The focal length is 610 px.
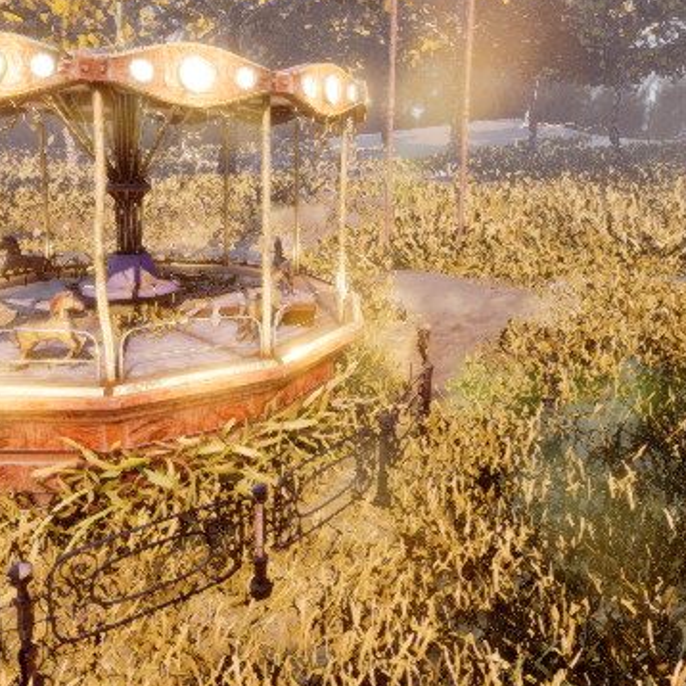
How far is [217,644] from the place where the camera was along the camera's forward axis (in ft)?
19.5

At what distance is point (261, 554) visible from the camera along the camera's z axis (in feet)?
20.4

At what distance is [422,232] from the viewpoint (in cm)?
1871

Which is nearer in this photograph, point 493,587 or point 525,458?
point 493,587

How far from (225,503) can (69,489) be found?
249 centimetres

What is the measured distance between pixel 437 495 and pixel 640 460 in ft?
8.17

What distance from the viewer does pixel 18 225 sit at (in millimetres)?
26701

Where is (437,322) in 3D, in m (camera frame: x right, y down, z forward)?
(1.93, -0.47, 12.47)

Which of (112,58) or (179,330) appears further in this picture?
(179,330)

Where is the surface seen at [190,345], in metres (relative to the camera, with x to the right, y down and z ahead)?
(-2.18, -0.01, 8.95)

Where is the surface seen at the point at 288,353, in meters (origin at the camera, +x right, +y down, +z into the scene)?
(-0.71, 0.09, 8.17)

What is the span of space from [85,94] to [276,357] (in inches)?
256

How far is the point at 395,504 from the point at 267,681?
10.1 ft

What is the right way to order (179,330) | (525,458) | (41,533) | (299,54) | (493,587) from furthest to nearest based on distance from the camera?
(299,54) → (179,330) → (525,458) → (41,533) → (493,587)

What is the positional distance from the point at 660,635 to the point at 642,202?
25654mm

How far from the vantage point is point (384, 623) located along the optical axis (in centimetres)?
605

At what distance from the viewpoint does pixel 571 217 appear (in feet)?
61.0

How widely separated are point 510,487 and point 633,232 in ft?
38.4

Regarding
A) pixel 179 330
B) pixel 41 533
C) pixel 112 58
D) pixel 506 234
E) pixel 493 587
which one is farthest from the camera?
pixel 506 234

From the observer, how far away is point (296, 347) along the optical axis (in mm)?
8640

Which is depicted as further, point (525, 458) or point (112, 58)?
point (525, 458)

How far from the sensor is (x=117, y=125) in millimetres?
9519

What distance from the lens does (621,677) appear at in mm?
4425
